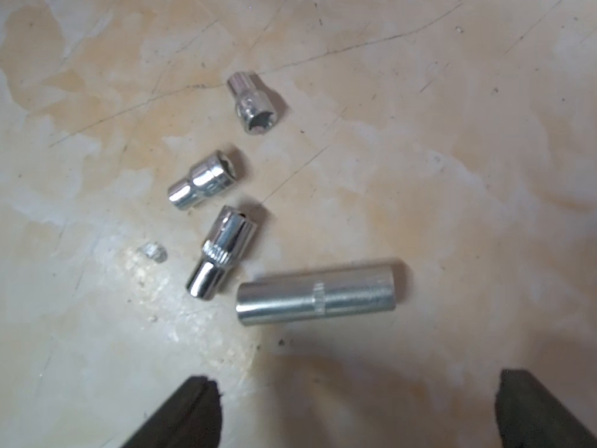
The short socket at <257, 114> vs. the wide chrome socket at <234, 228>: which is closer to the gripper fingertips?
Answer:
The wide chrome socket.
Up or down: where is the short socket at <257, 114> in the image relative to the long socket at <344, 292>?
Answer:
Up.
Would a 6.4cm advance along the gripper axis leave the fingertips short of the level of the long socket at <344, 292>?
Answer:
No.
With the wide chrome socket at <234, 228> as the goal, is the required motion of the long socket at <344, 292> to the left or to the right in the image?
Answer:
Left.
